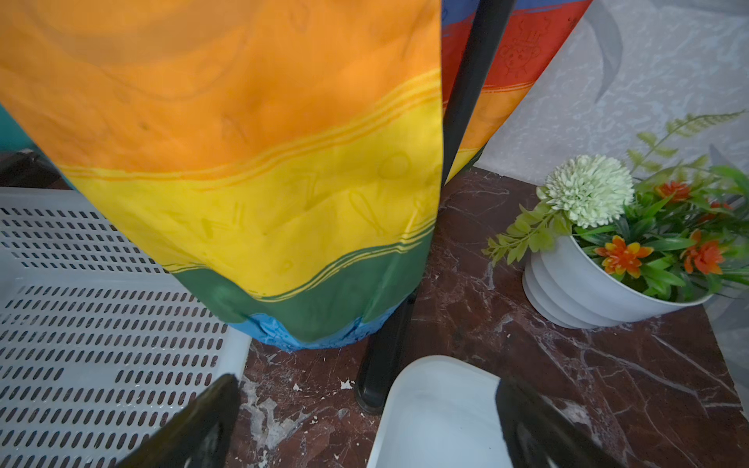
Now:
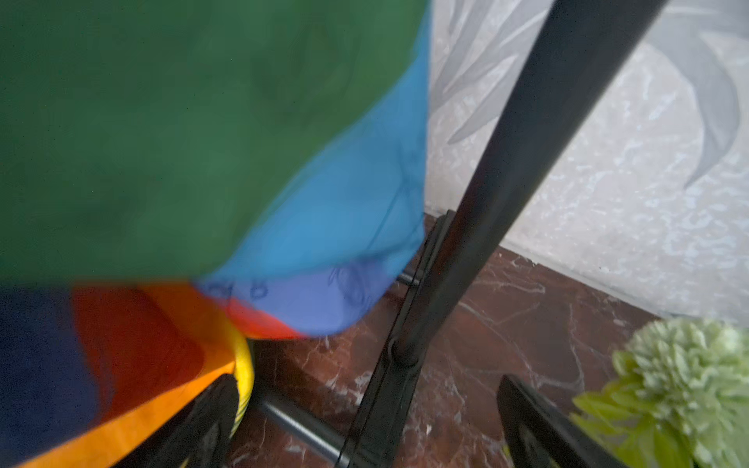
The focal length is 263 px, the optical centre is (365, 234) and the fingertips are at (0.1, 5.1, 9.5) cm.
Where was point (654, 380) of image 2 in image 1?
[553, 191]
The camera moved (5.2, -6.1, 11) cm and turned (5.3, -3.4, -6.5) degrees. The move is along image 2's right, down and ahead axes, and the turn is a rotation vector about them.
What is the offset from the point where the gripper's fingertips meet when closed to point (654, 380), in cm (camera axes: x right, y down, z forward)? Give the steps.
Same point in image 1: (553, 191)
Lens distortion: small, but non-square pixels can throw off triangulation
Depth ≈ 12.9 cm
Right of the camera ≈ 14.2 cm
Down from the camera ≈ 6.6 cm
Offset = (right, down, depth) − fingertips = (14.2, 6.6, 12.9) − (0.1, 5.1, 9.5) = (14.1, 1.5, 3.4) cm
Between the fingers? no
